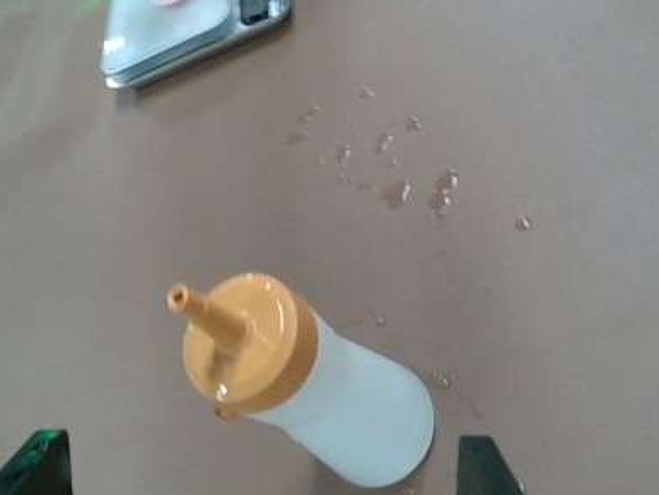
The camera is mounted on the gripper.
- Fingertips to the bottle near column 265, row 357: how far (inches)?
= 3.4
